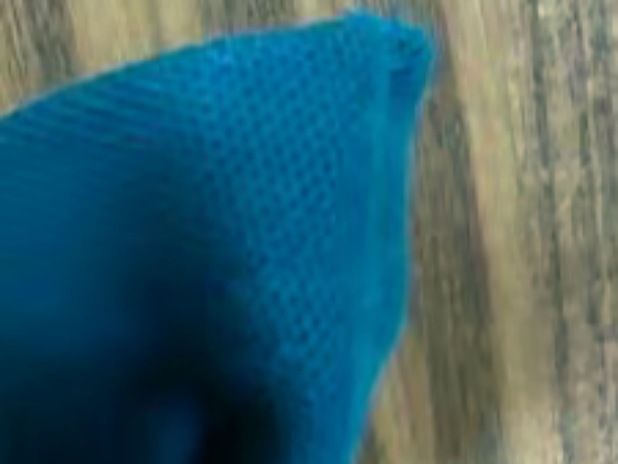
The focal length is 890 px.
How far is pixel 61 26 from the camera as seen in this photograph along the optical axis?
0.081 m

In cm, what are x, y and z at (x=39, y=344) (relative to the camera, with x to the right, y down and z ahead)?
(-2.5, 1.0, 7.9)

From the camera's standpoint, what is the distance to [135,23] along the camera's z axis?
3.24 inches

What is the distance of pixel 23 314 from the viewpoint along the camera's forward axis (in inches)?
3.09

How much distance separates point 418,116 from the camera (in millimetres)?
88

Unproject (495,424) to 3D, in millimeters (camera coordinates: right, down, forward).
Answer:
(19, 20, 99)

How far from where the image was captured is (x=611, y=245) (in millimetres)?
95

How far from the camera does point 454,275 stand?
0.094m

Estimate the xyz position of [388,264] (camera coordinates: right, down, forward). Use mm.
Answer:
(7, 3, 91)

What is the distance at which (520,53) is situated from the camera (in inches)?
3.47

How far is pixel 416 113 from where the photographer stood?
0.088m

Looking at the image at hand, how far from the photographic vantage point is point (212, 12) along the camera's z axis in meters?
0.083
